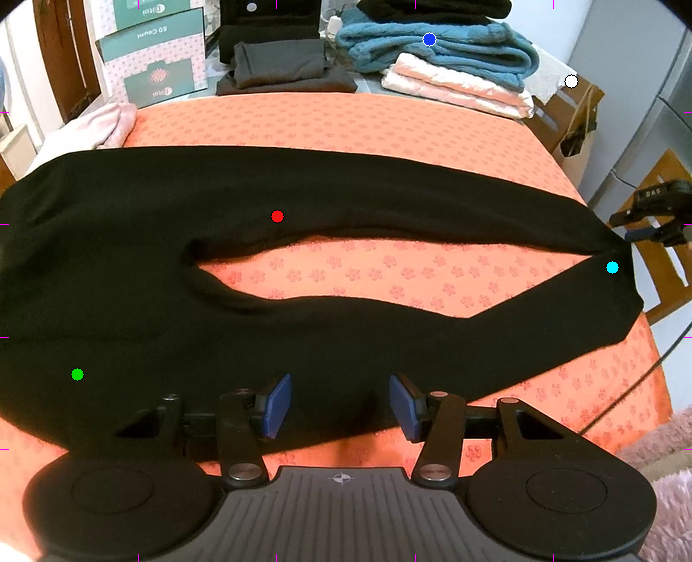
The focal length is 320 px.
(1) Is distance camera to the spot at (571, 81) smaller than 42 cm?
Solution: No
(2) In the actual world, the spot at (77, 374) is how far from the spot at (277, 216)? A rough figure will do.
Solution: I get 20 cm.
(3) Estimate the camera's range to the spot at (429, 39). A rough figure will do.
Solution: 37 cm.
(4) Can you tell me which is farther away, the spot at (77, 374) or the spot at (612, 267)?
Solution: The spot at (612, 267), by depth.
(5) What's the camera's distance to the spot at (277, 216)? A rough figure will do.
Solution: The camera is 26 cm from the spot at (277, 216).
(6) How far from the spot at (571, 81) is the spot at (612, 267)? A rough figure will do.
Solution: My estimate is 87 cm.
